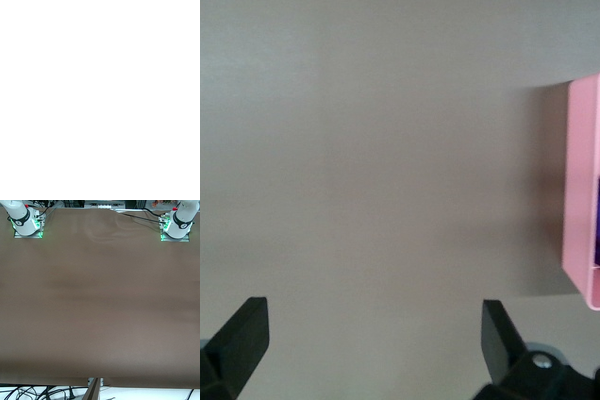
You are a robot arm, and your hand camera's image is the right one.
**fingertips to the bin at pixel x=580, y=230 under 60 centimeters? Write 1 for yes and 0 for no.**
1

